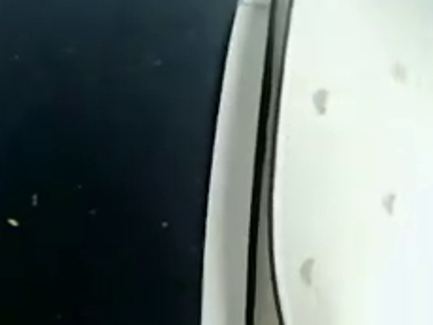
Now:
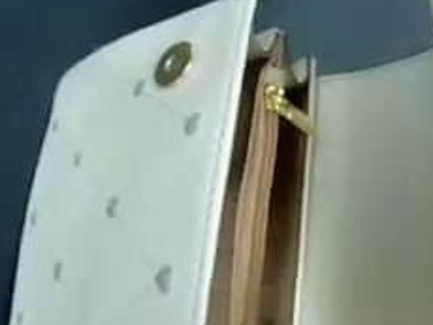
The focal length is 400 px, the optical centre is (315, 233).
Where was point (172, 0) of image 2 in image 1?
out of view
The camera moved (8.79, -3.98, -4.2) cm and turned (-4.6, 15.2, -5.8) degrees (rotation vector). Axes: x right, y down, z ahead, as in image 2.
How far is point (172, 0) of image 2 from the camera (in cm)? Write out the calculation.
Same point in image 1: out of view, so can't triangulate
Depth ~ 23.5 cm
